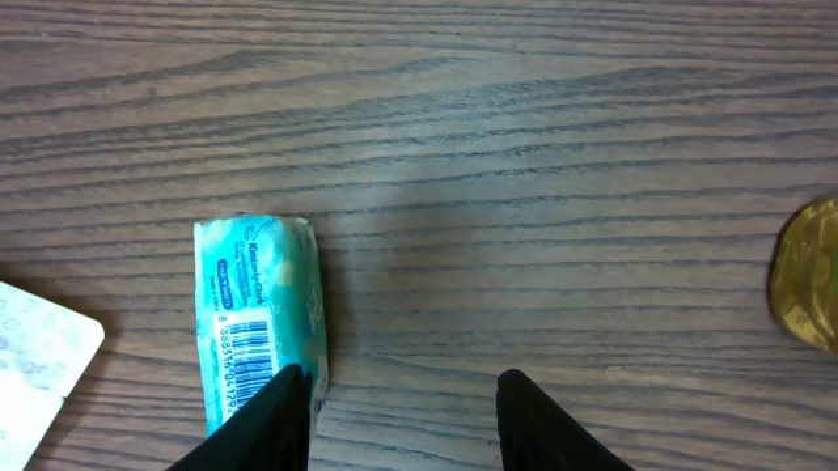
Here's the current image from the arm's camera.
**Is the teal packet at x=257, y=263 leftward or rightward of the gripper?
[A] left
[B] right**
A

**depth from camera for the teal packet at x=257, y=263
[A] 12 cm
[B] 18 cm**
A

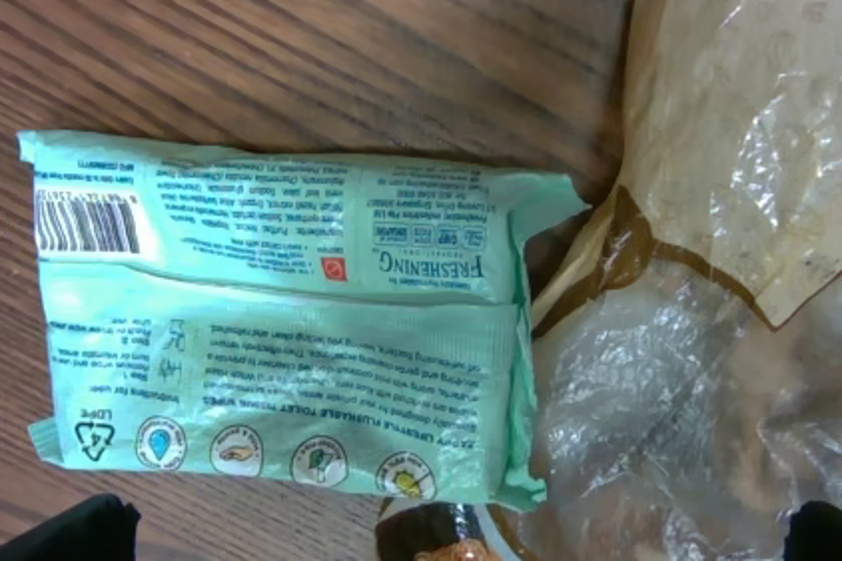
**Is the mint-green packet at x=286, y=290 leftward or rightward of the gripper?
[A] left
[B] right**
A

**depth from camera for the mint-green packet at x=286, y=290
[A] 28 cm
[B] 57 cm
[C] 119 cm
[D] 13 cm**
D

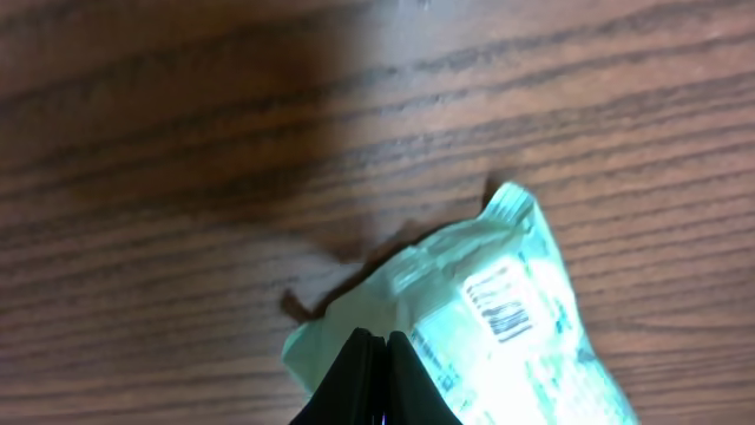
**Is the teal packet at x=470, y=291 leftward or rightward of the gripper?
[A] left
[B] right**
B

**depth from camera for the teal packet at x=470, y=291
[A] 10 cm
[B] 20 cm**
A

